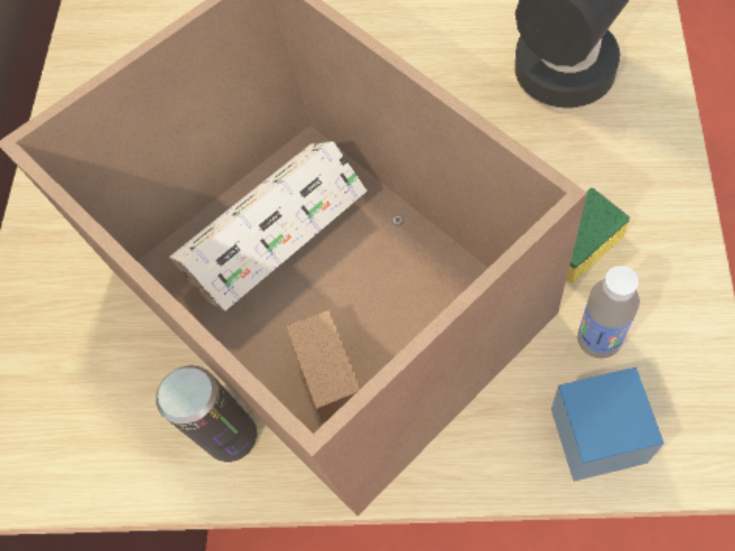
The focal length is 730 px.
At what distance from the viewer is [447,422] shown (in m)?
0.72

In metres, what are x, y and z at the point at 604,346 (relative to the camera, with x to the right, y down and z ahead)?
(0.239, 0.070, 0.716)

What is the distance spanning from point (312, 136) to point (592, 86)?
34.4 cm

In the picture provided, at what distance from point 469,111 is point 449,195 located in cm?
13.6

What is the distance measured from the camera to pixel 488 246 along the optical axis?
0.77 metres

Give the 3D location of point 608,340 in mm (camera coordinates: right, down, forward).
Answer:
(238, 63, 703)

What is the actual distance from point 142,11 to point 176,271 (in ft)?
1.37

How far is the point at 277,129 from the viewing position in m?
0.90

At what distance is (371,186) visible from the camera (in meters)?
0.88

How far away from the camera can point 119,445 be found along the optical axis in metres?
0.77

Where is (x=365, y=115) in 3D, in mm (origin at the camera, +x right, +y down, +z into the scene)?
(-1, -166, 794)

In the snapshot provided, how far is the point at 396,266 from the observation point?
826 mm

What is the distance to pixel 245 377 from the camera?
54.5 cm

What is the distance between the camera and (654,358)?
0.74m

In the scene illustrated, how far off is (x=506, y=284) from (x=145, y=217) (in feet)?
1.44

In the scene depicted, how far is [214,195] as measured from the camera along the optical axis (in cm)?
89.5

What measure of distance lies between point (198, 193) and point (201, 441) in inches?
12.41
